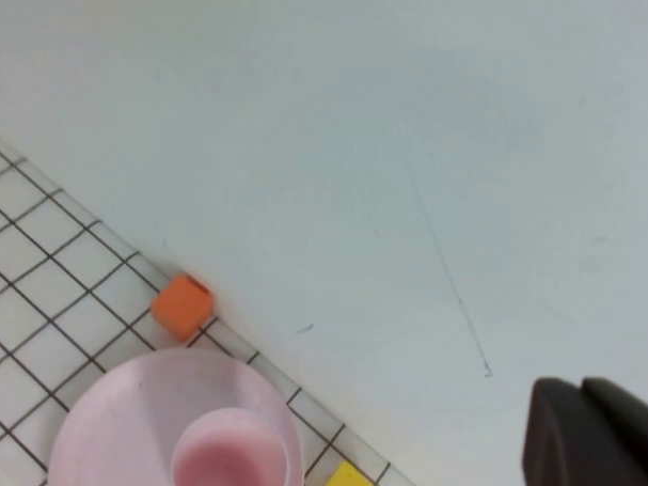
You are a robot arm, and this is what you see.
Prompt: Does the gap between the lens and the cup at x=227, y=456 exceed 93 centimeters?
(A) No
(B) Yes
Response: (A)

Prompt: Out of the spot at pixel x=518, y=251 and the spot at pixel x=128, y=105, which is closer in?
(A) the spot at pixel x=128, y=105
(B) the spot at pixel x=518, y=251
Response: (B)

Prompt: Judging by depth only, is the spot at pixel x=74, y=425 nearer to the viewer than the spot at pixel x=575, y=464?
(A) No
(B) Yes
Response: (A)

Prompt: the camera and the spot at pixel x=550, y=6 more than 31 centimeters apart?
(A) No
(B) Yes
Response: (A)

Prompt: which is nearer, the spot at pixel x=480, y=320 or the spot at pixel x=81, y=99
(A) the spot at pixel x=81, y=99
(B) the spot at pixel x=480, y=320
Response: (B)

